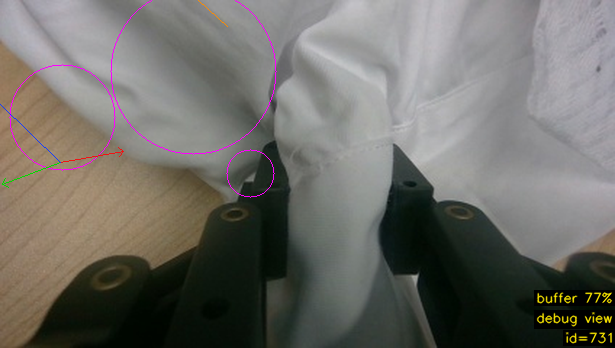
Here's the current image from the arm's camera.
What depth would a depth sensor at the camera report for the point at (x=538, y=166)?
about 0.121 metres
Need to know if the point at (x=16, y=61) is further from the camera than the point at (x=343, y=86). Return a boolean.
true
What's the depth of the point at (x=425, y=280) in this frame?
about 0.072 metres
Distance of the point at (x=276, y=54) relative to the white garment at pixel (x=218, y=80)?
about 0.021 metres
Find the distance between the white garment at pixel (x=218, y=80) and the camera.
about 0.102 metres
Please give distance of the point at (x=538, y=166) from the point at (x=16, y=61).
about 0.193 metres
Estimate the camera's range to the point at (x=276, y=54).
about 0.101 metres
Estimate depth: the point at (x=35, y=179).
about 0.100 metres
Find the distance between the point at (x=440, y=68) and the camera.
about 0.118 metres
